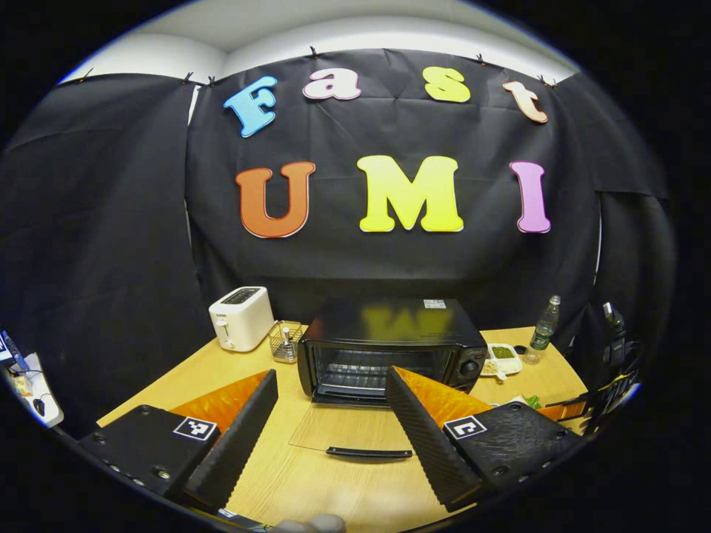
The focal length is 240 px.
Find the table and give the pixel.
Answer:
[278,481]

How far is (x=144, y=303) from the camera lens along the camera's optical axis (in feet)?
1.833

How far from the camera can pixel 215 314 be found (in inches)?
20.71

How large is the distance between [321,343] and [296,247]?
47.1cm

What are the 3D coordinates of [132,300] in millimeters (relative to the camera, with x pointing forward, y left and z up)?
(506, 727, -121)

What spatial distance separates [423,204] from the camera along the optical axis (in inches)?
27.17

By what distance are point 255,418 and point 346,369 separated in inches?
15.97

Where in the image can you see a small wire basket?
(286, 340)

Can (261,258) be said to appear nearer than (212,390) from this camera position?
No

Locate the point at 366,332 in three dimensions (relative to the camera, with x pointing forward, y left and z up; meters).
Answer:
(0.382, -0.019, -0.124)

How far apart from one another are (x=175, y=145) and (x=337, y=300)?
0.909 meters

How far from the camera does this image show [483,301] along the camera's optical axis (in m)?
0.722

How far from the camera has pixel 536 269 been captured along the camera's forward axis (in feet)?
2.204

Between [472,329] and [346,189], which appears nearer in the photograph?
[472,329]

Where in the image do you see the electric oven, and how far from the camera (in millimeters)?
(392, 344), 339 millimeters

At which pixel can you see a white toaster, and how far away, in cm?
(241, 317), 53.3 cm

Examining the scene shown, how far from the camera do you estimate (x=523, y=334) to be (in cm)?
58.0

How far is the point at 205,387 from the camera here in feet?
1.300

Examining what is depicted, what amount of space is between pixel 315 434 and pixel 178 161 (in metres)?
1.069

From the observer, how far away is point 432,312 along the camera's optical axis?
0.445 m
